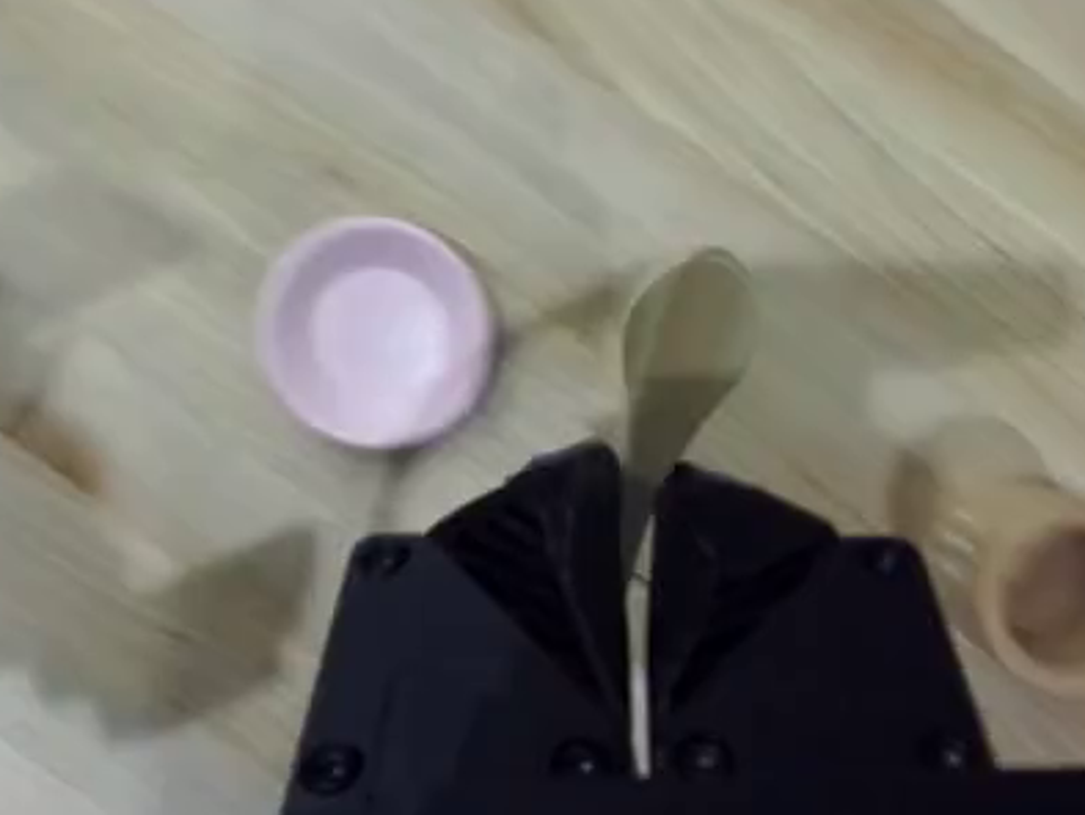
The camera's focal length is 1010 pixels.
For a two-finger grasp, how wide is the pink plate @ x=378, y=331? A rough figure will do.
8 centimetres.
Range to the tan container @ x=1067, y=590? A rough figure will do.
32 centimetres.
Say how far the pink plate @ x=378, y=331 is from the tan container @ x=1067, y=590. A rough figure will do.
25 centimetres.
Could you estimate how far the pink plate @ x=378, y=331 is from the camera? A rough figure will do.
35 centimetres.
